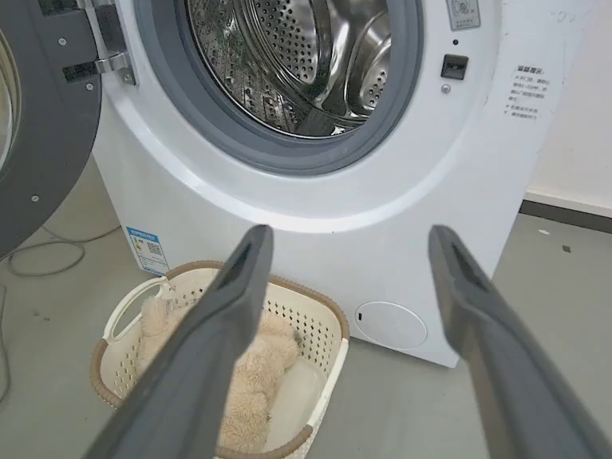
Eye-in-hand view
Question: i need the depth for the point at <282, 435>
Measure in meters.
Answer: approximately 0.540 m

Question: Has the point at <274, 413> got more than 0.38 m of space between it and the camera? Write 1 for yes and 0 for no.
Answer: 1

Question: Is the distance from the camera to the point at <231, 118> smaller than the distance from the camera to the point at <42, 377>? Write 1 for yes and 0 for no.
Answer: 1

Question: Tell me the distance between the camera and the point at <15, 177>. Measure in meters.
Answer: approximately 0.470 m

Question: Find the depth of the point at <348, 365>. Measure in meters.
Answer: approximately 0.648 m

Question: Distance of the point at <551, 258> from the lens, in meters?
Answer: approximately 0.825 m

